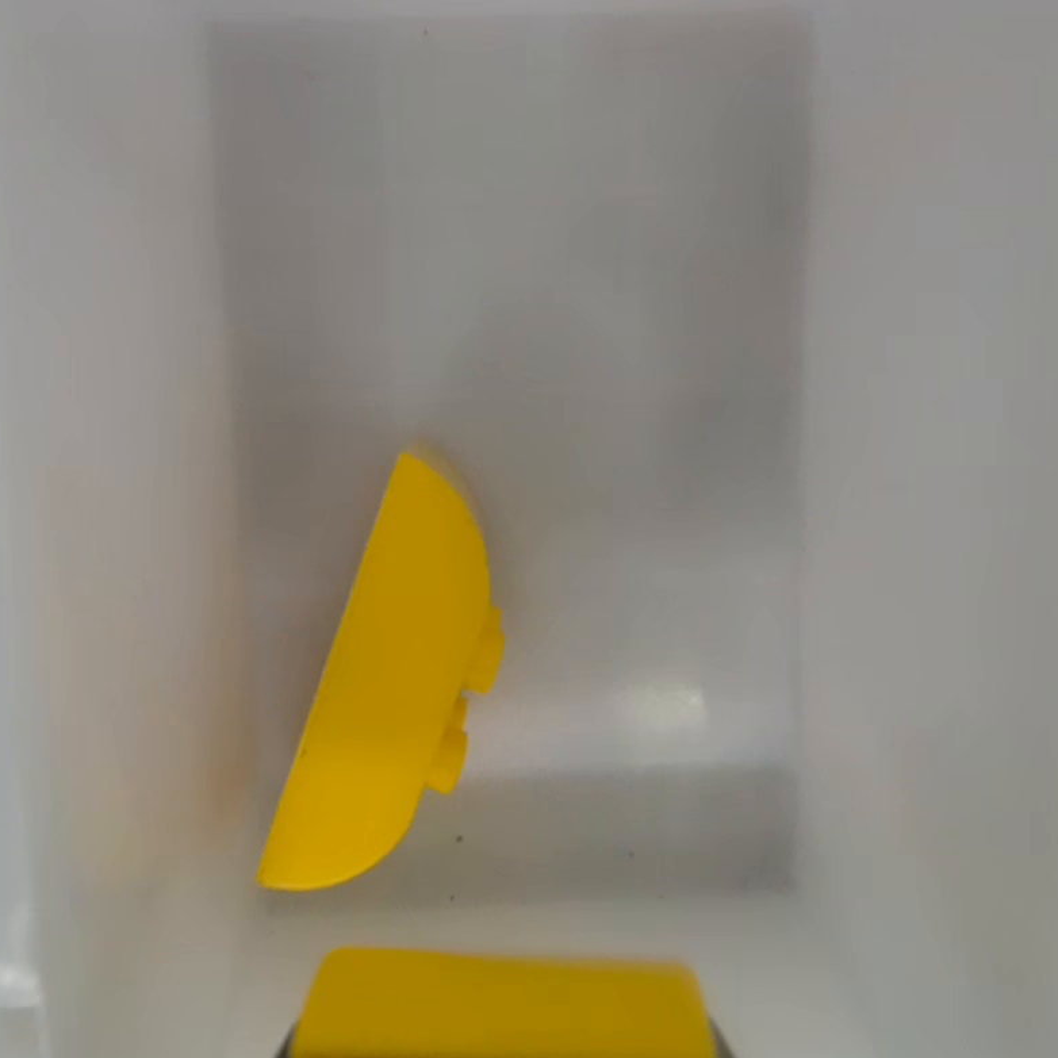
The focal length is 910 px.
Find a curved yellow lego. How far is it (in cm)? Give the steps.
Pixel: (421, 646)
Edge pixels: (326, 664), (465, 712)
Span in the image = √((465 - 326)² + (712 - 664)²) = 147 px
Real span ≈ 2.1 cm
Depth = focal length × real span / span in the image = 910 × 2.1 / 147 = 13.0 cm
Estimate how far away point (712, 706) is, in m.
0.167
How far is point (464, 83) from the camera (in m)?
0.150
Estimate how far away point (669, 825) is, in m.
0.170
